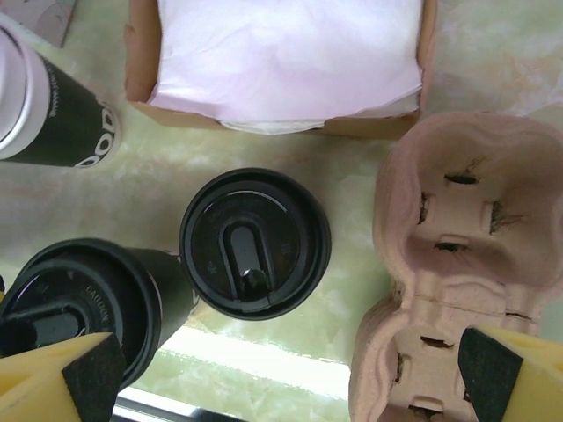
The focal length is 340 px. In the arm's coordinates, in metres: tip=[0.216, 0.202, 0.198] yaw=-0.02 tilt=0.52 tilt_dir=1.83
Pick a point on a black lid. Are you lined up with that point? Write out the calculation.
Black lid: at (255, 233)
Where the gripper would land: (316, 289)
Offset right in the picture ~ -0.032 m
Offset up in the picture ~ 0.031 m
Picture right, in the arm's axes = (cos(yaw), sin(yaw)) = (cos(-0.02), sin(-0.02)) = (1.000, -0.020)
Picture up, in the arm's axes = (-sin(yaw), cos(yaw)) = (0.020, 1.000)
Move = offset right * picture right + offset up * picture up = -0.032 * (1.000, -0.020) + 0.031 * (0.020, 1.000) = (-0.031, 0.032) m
Target = tip + move = (0.216, 0.202) + (-0.031, 0.032) = (0.185, 0.234) m
Length of the move = sqrt((-0.031)**2 + 0.032**2) = 0.045 m
Lined up (within 0.02 m)? 0.045 >= 0.02, so no
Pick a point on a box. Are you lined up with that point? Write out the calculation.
Box: at (143, 31)
Where the gripper would land: (316, 289)
Offset right in the picture ~ -0.128 m
Offset up in the picture ~ 0.186 m
Picture right, in the arm's axes = (cos(yaw), sin(yaw)) = (cos(-0.02), sin(-0.02)) = (1.000, -0.020)
Picture up, in the arm's axes = (-sin(yaw), cos(yaw)) = (0.020, 1.000)
Move = offset right * picture right + offset up * picture up = -0.128 * (1.000, -0.020) + 0.186 * (0.020, 1.000) = (-0.124, 0.189) m
Target = tip + move = (0.216, 0.202) + (-0.124, 0.189) = (0.092, 0.391) m
Length of the move = sqrt((-0.124)**2 + 0.189**2) = 0.226 m
Lined up (within 0.02 m)? 0.226 >= 0.02, so no
